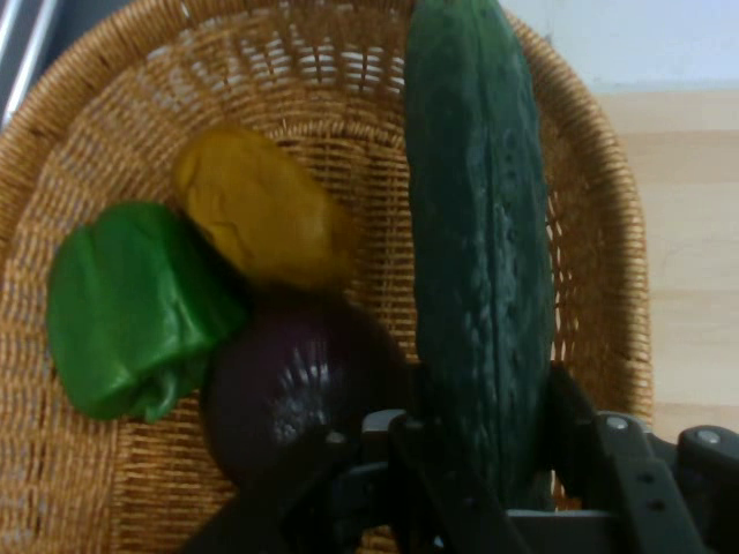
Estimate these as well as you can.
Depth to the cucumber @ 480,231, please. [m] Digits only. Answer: 0.150
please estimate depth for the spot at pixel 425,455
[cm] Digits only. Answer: 12.1
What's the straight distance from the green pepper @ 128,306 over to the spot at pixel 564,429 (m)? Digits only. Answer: 0.179
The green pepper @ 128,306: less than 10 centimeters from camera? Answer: no
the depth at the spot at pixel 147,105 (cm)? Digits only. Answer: 32.1
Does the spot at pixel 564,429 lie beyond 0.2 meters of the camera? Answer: no
